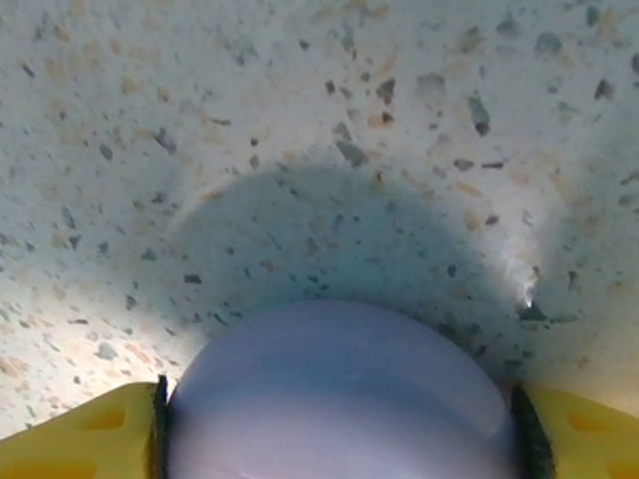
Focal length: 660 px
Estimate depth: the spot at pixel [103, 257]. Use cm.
around 10.4 centimeters
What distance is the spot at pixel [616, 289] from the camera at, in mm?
around 80 millimeters
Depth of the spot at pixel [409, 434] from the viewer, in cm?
around 7.7 centimeters
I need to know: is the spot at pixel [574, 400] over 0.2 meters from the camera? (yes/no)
no
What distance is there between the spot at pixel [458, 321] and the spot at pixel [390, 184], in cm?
around 2.3 centimeters
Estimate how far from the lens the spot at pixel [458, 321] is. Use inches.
around 3.6 inches
